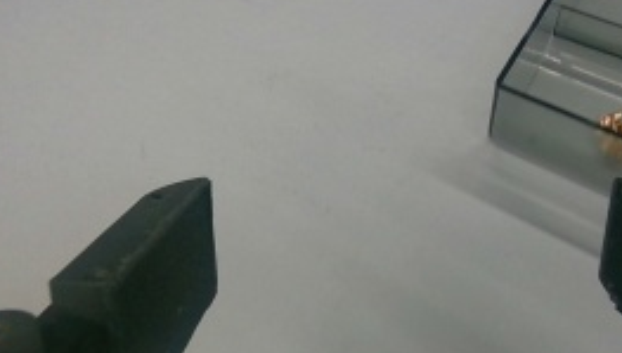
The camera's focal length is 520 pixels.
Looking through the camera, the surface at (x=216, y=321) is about 0.19 m away.
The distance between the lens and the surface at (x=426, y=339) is 0.17 m.
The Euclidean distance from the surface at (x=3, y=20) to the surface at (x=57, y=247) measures 0.15 m.
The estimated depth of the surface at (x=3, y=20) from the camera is 0.30 m.
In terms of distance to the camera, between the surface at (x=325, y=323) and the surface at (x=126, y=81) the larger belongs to the surface at (x=126, y=81).
